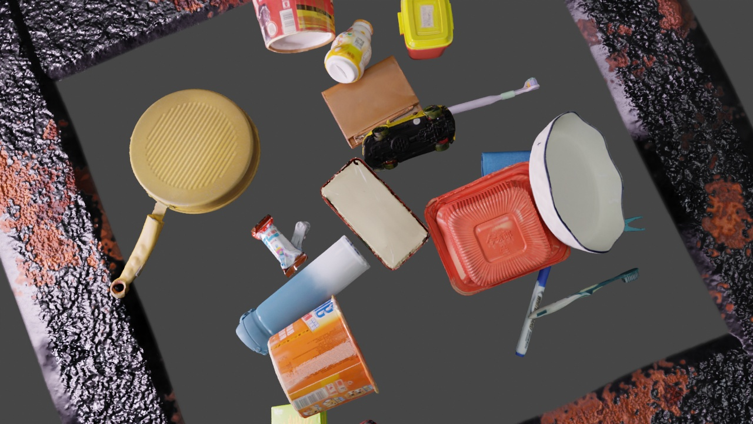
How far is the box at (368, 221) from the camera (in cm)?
81.7
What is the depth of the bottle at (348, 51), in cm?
84.2
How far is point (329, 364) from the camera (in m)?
0.704
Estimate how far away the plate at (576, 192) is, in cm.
78.1
